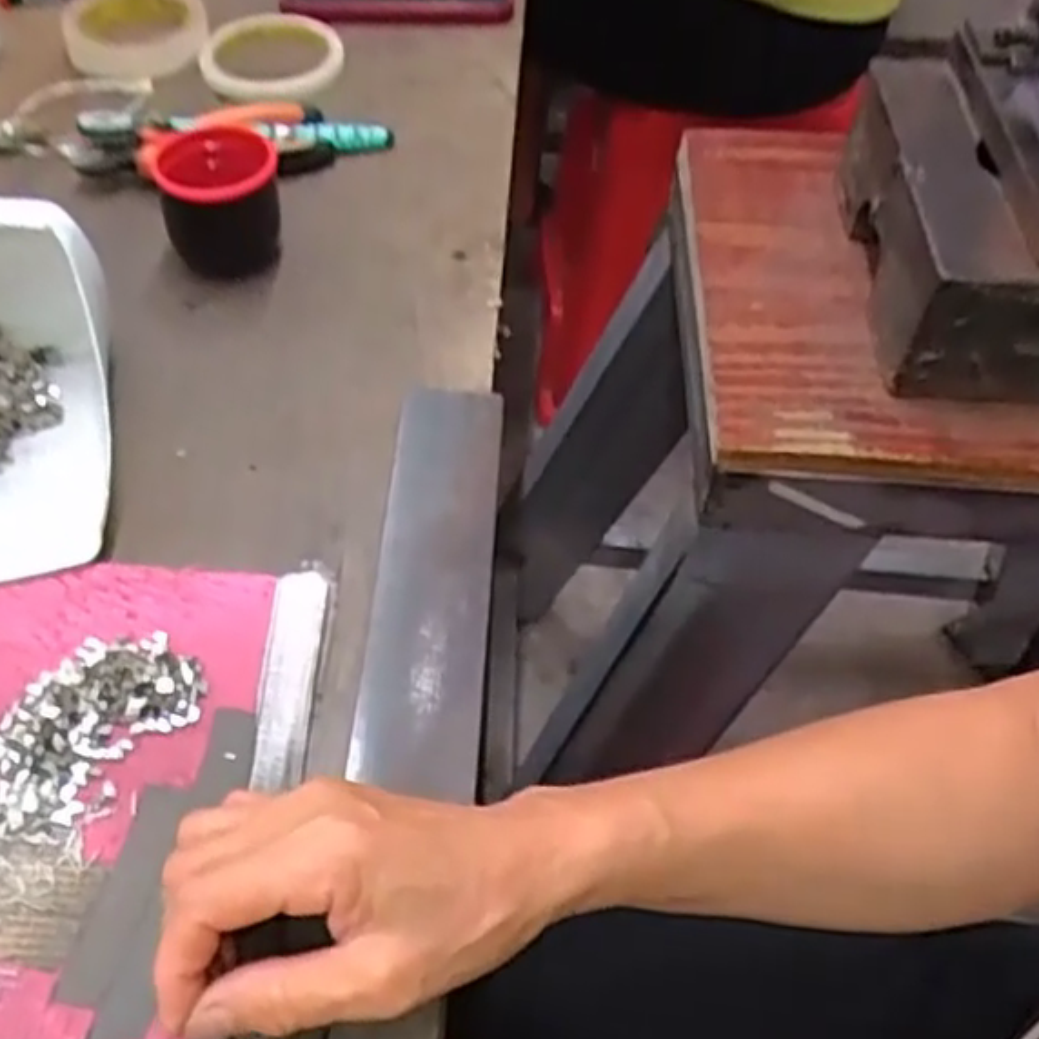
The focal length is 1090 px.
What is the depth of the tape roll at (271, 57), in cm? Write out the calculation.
Endpoints: (197, 57), (344, 57)
Real size ≈ 10.2 cm
Apparent size = 344 − 197 = 147 px
Distance = focal length × real size / apparent size = 1090 × 10.2 / 147 = 75.6 cm
